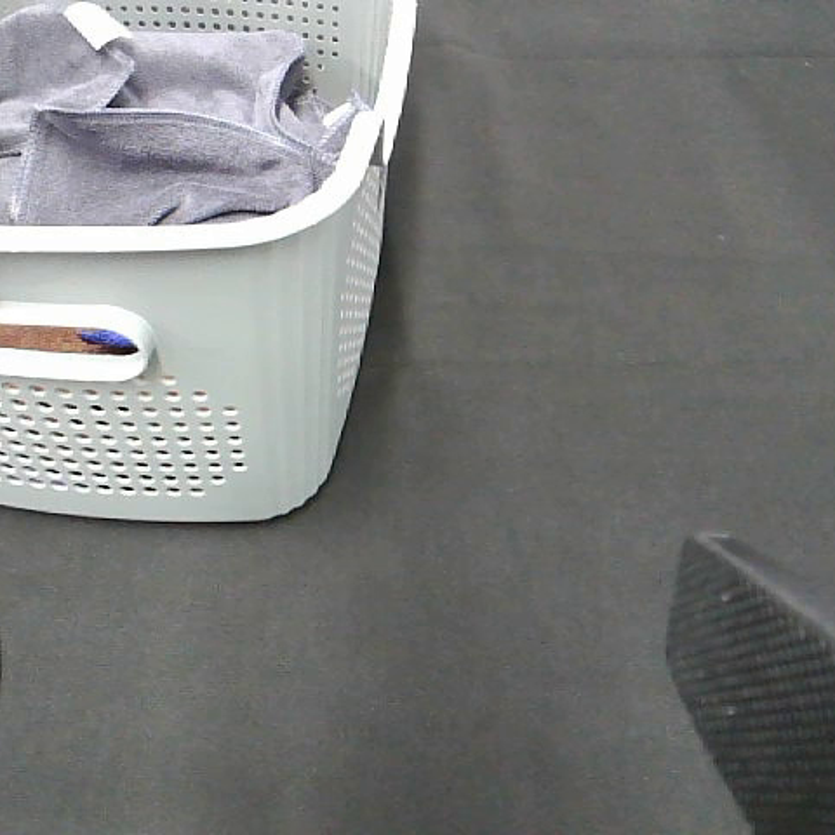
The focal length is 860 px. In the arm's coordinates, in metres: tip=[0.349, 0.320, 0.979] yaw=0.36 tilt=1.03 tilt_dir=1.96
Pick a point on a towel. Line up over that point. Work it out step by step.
Towel: at (133, 131)
Where the gripper would land: below the picture
Gap right in the picture ≈ -0.101 m
Gap up in the picture ≈ 0.314 m
Picture right, in the arm's axes = (cos(yaw), sin(yaw)) = (cos(0.36), sin(0.36)) = (0.936, 0.352)
Picture up, in the arm's axes = (-sin(yaw), cos(yaw)) = (-0.352, 0.936)
Move = gap right × picture right + gap up × picture up = -0.101 × (0.936, 0.352) + 0.314 × (-0.352, 0.936) = (-0.205, 0.258) m
Target = tip + move = (0.349, 0.320) + (-0.205, 0.258) = (0.144, 0.578) m
Distance to move = √((-0.205)² + 0.258²) = 0.330 m
Lined up already (within 0.02 m)? 0.330 ≥ 0.02, so no
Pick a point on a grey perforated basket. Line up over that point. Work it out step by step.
Grey perforated basket: at (247, 400)
Where the gripper would land: below the picture
Gap right in the picture ≈ -0.034 m
Gap up in the picture ≈ 0.143 m
Picture right, in the arm's axes = (cos(yaw), sin(yaw)) = (cos(0.36), sin(0.36)) = (0.936, 0.352)
Picture up, in the arm's axes = (-sin(yaw), cos(yaw)) = (-0.352, 0.936)
Move = gap right × picture right + gap up × picture up = -0.034 × (0.936, 0.352) + 0.143 × (-0.352, 0.936) = (-0.082, 0.122) m
Target = tip + move = (0.349, 0.320) + (-0.082, 0.122) = (0.267, 0.442) m
Distance to move = √((-0.082)² + 0.122²) = 0.147 m
Lined up already (within 0.02 m)? 0.147 ≥ 0.02, so no
